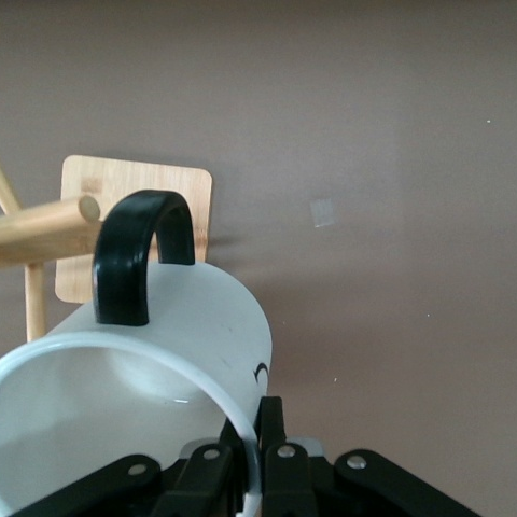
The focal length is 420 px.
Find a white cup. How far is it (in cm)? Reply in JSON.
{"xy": [93, 393], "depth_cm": 18.6}
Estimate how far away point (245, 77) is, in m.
0.45
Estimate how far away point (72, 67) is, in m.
0.44
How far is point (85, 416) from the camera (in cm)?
17.9
